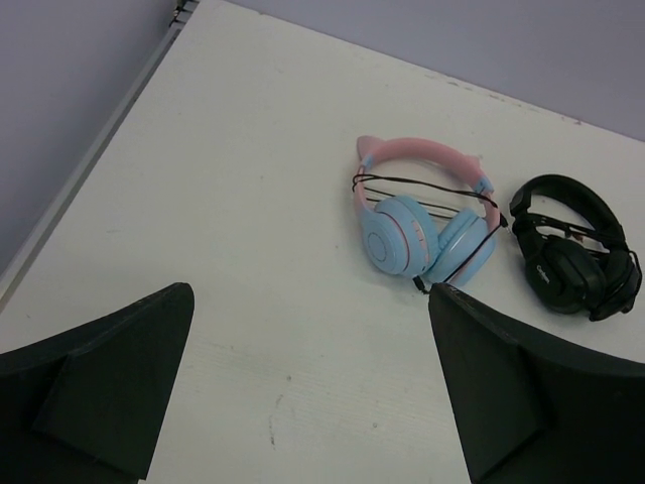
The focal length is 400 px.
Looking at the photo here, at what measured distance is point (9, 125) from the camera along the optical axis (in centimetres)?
35.7

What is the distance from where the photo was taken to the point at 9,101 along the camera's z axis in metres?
0.350

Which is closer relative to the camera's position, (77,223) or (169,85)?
(77,223)

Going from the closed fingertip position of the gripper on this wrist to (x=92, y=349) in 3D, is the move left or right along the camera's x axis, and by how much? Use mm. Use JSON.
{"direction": "left", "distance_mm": 46}

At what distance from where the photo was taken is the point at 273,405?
36.1 cm

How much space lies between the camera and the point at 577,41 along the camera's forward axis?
1.853 ft

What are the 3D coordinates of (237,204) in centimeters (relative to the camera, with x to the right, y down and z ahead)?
(-10.0, -4.9, 44.9)

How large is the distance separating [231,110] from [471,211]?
0.324 meters

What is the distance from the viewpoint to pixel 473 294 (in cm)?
46.0

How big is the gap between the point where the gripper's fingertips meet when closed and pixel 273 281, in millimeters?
272

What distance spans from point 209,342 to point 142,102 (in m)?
0.315

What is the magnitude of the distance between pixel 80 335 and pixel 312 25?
2.110ft

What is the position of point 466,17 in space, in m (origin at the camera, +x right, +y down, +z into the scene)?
(0.205, -0.334, 0.566)

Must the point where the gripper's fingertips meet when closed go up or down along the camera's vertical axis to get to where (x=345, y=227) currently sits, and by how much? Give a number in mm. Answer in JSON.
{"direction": "up", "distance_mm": 40}

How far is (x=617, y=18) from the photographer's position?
532 mm

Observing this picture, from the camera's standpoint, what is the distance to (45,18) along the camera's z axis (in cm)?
36.6

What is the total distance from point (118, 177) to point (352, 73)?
36.6cm

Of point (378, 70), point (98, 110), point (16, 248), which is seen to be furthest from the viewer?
point (378, 70)

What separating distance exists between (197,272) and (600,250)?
0.515 meters

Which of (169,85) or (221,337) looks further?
(169,85)

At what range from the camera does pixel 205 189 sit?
44.9 cm

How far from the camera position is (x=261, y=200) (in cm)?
45.8

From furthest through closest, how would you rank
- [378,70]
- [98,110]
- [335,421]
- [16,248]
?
[378,70] → [98,110] → [16,248] → [335,421]

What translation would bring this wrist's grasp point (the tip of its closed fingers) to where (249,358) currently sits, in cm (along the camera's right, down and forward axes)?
(-6.7, 9.0, 22.6)

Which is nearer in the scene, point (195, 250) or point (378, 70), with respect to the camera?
point (195, 250)

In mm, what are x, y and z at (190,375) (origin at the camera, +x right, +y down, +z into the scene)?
(-123, 117, 357)

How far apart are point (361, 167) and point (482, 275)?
0.196m
